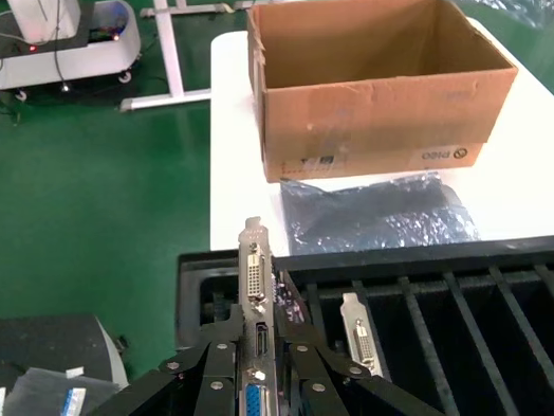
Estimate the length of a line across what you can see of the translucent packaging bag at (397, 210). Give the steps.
Physical size ≈ 22.4 cm
Edge pixels: (286, 217), (463, 206)
Size in the image = sqrt((463 - 286)^2 + (217 - 206)^2) = 177 px
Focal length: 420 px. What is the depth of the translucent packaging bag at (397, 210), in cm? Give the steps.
Distance = focal length * physical size / size in the image = 420 * 22.4 / 177 = 53.2 cm
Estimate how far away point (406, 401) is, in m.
0.093
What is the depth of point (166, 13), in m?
1.653
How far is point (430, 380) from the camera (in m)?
0.306
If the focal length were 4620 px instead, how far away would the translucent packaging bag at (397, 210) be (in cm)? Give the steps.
Distance = focal length * physical size / size in the image = 4620 * 22.4 / 177 = 584.7 cm
